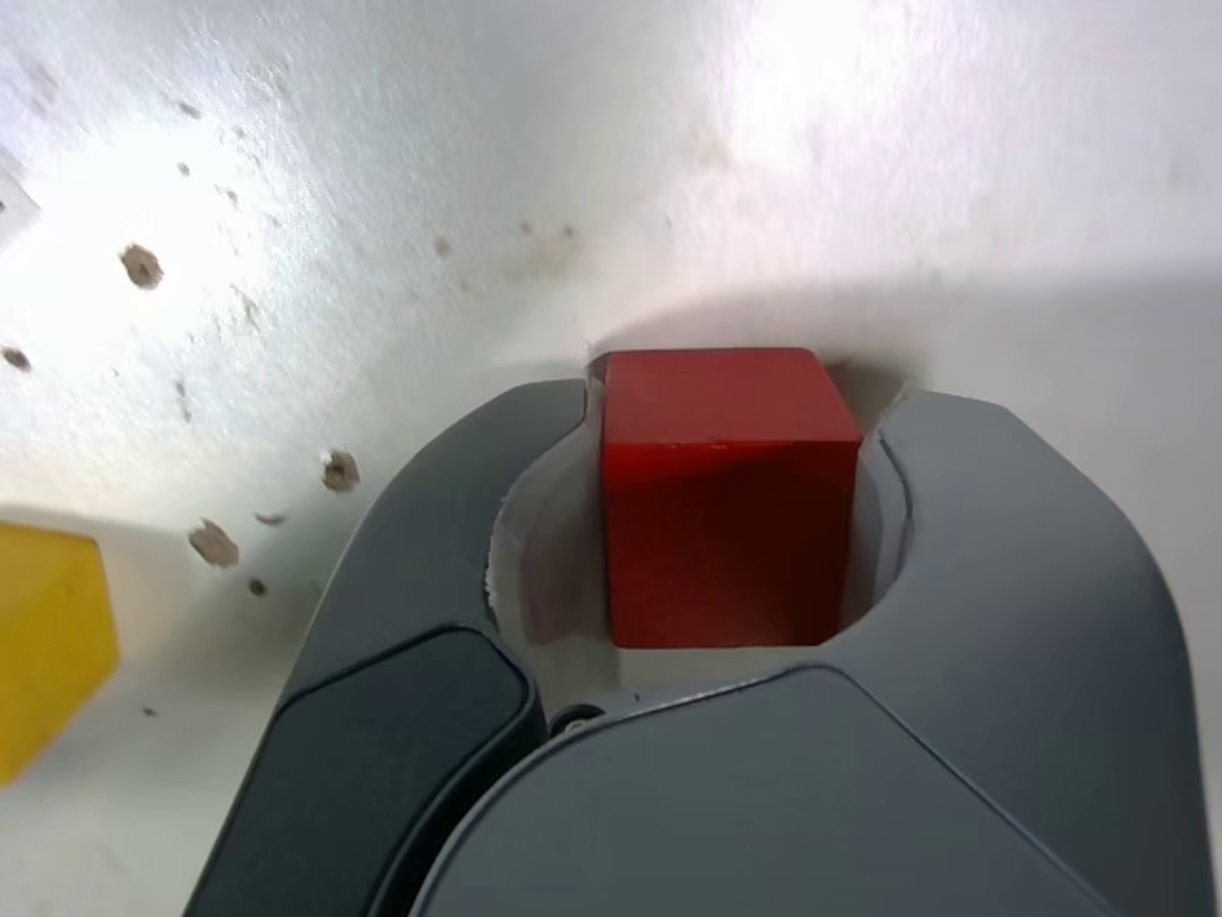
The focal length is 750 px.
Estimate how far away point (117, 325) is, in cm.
14.9
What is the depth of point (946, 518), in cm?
7.8
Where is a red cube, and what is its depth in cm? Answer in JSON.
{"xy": [728, 497], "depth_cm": 11.0}
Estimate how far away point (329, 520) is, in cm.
16.8
